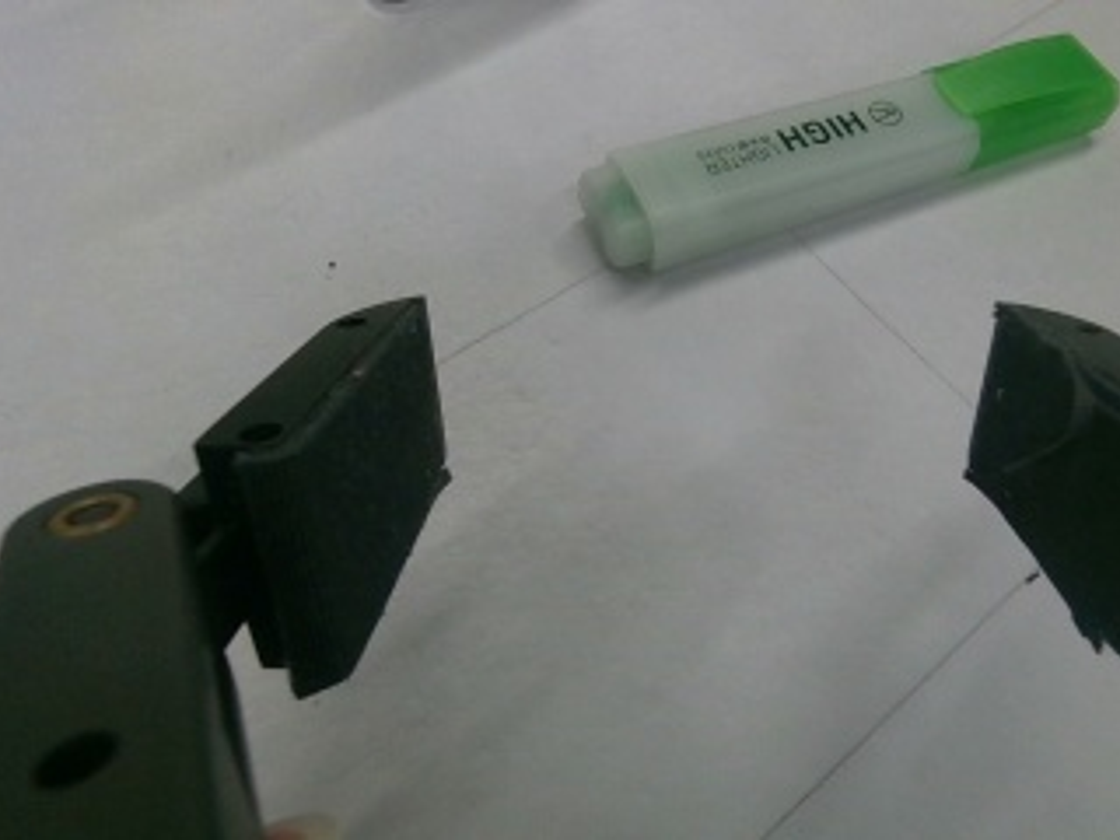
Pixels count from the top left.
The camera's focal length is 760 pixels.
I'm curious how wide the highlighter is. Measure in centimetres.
Around 2.3 cm across.

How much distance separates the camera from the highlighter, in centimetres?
The camera is 15.2 cm from the highlighter.

